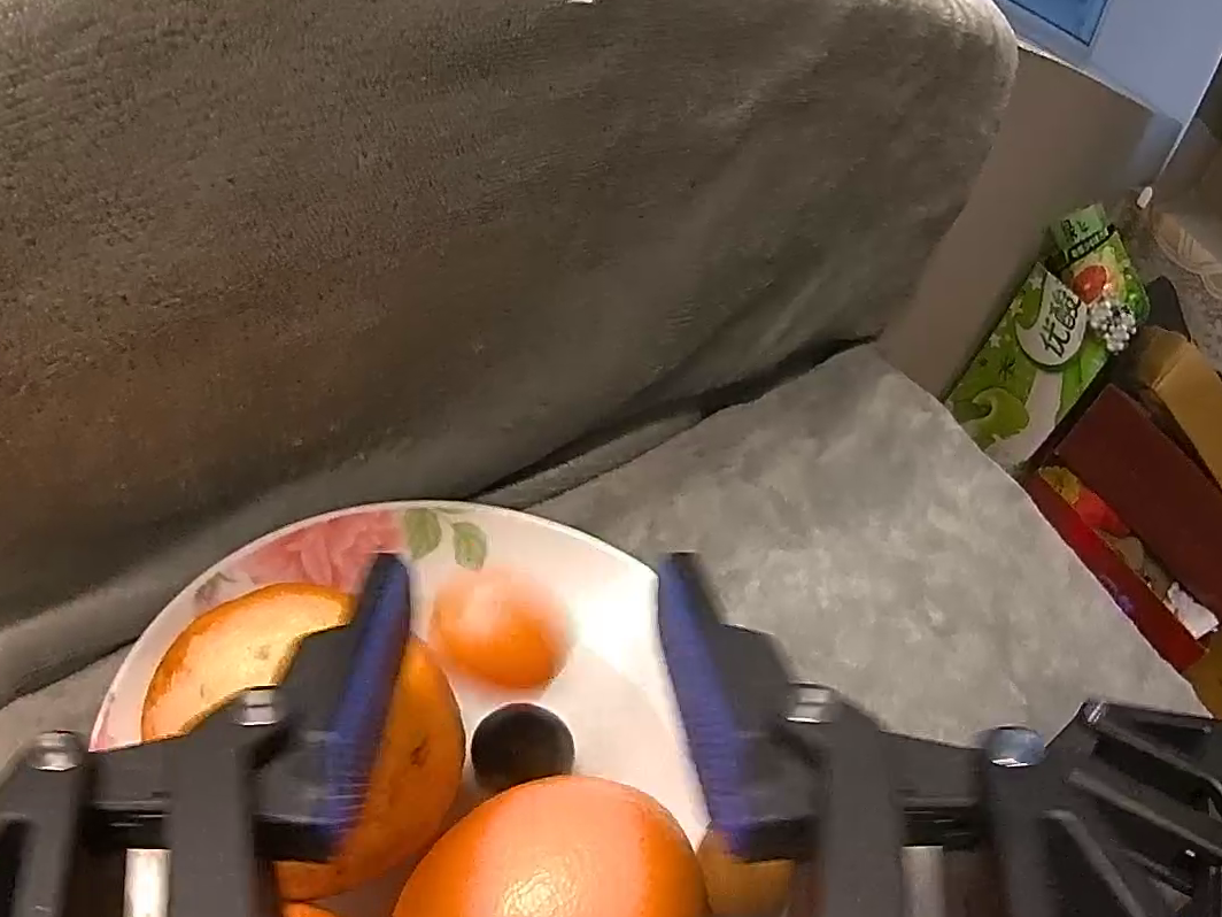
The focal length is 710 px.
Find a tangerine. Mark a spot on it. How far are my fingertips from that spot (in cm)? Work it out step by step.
Where the fingertips would meet: at (533, 574), depth ≈ 13.1 cm
Tangerine: at (500, 630), depth ≈ 17.9 cm
Forward = object depth − fingertip depth = 17.9 − 13.1 = 4.8 cm
Right of the fingertips ≈ -0.9 cm
Down from the fingertips ≈ 2.9 cm
Total distance = √(forward² + right² + down²) = √(4.8² + (-0.9)² + 2.9²) = 5.7 cm
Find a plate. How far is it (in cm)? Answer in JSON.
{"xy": [615, 698], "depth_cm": 18.5}
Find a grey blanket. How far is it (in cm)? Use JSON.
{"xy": [72, 236], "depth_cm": 10.0}
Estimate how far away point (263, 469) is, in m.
0.178
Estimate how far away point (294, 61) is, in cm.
10.9
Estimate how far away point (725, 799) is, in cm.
7.2
